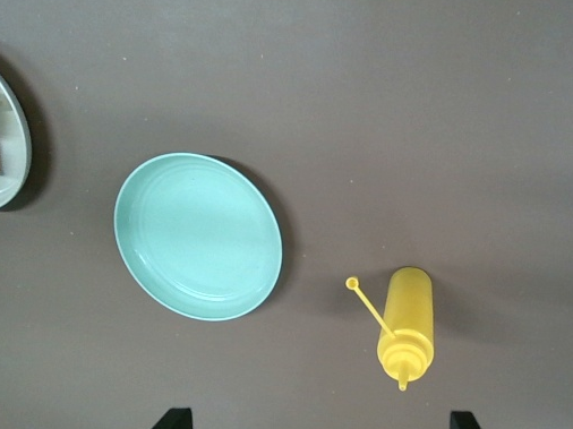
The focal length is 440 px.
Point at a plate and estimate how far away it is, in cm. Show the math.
Pixel: (196, 230)
Edges: (133, 172), (263, 301)
Size in pixels = √((263 - 133)² + (301 - 172)²) = 183 px
Physical size ≈ 19.8 cm
Distance from the camera = focal length × physical size / size in pixels = 440 × 19.8 / 183 = 47.6 cm
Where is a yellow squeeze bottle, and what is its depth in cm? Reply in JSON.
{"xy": [404, 350], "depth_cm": 35.9}
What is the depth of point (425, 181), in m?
0.448
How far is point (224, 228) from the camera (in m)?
0.498
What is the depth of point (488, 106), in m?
0.413
